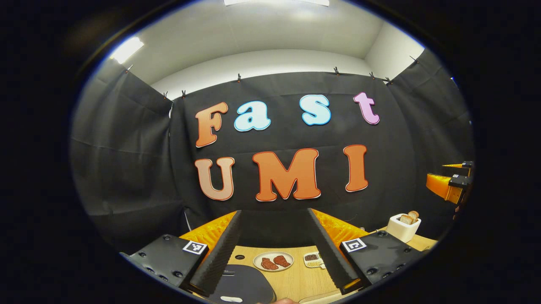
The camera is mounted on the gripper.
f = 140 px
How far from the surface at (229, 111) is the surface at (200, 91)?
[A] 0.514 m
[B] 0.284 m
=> [A]
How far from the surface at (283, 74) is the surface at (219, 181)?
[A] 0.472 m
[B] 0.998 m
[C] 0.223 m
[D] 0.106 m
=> [B]
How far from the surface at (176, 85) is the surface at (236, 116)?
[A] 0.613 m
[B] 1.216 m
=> [B]
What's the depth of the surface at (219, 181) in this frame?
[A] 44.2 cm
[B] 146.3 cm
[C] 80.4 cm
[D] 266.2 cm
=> [C]
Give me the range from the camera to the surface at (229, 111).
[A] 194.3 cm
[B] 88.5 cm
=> [B]
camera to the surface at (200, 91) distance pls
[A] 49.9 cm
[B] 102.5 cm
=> [B]
